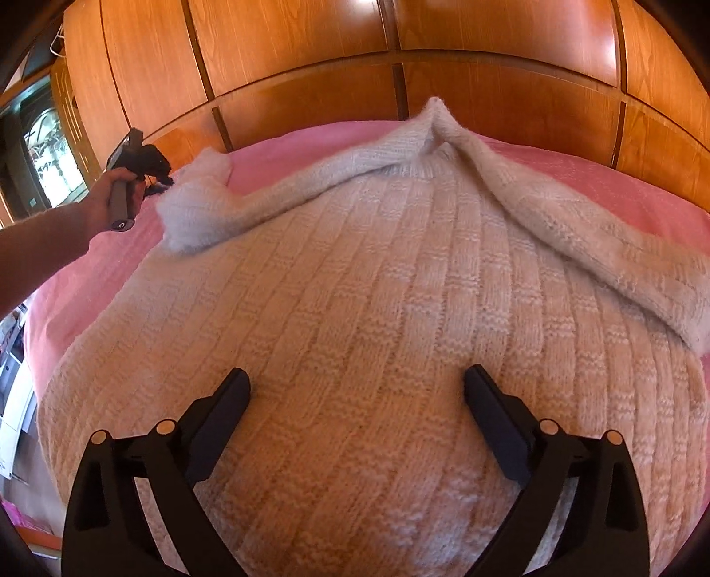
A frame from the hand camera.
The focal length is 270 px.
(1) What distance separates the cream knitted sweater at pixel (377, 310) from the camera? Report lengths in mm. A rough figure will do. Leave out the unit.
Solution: 131
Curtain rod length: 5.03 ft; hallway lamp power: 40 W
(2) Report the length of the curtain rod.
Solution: 5.03 ft
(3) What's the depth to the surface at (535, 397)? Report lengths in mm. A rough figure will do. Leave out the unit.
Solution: 89
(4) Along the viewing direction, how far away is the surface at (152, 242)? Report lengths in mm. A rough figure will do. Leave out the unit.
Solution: 294
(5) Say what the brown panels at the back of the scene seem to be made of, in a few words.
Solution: Polished wood
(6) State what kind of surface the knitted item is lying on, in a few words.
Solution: A bed with a pink cover
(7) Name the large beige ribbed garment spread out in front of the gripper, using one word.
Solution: Sweater
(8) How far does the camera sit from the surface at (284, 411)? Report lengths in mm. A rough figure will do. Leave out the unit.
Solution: 105
